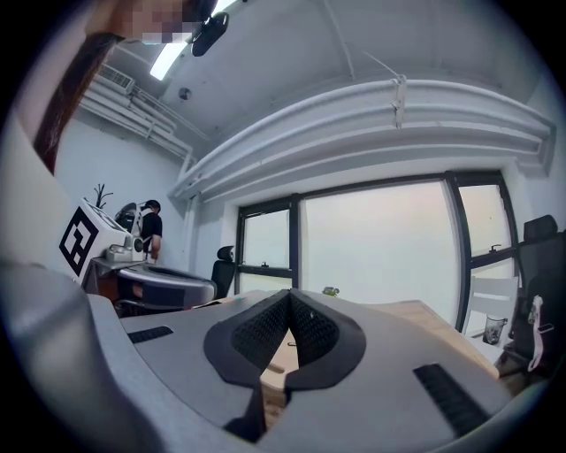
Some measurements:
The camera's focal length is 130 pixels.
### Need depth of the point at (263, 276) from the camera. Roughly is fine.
1.56 m

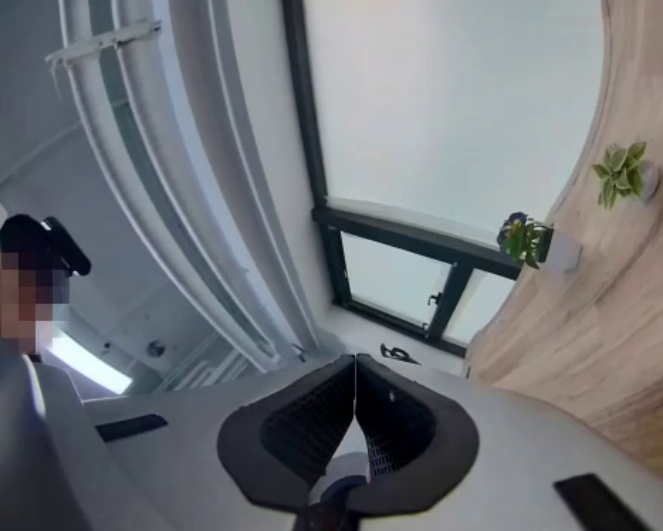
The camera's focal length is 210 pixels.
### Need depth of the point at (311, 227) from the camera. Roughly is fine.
1.32 m

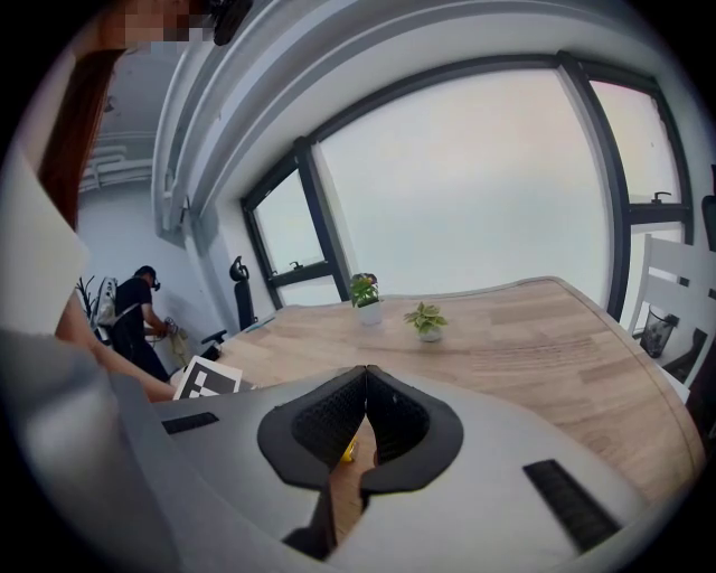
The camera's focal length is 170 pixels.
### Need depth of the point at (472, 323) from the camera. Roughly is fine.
0.35 m

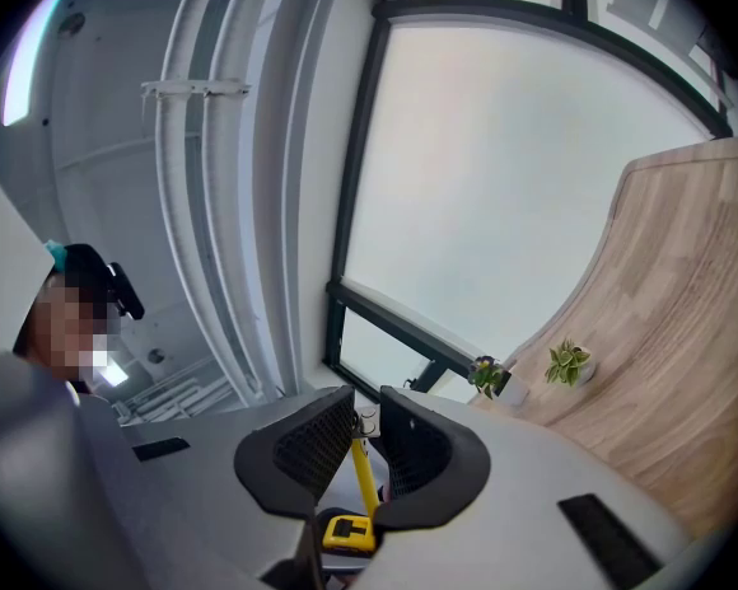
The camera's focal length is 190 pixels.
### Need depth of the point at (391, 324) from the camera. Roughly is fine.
1.12 m

